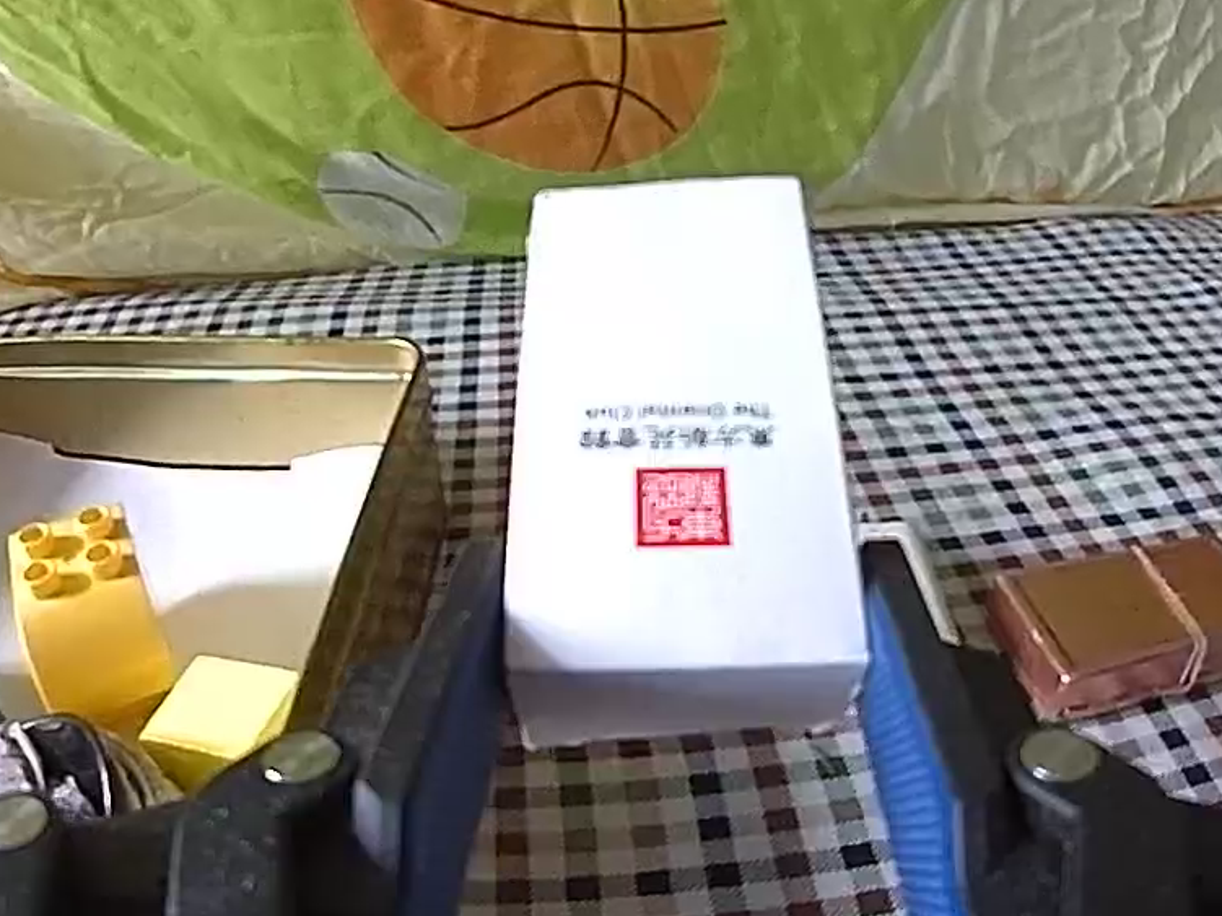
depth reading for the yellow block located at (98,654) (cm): 17.5
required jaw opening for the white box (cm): 3.9
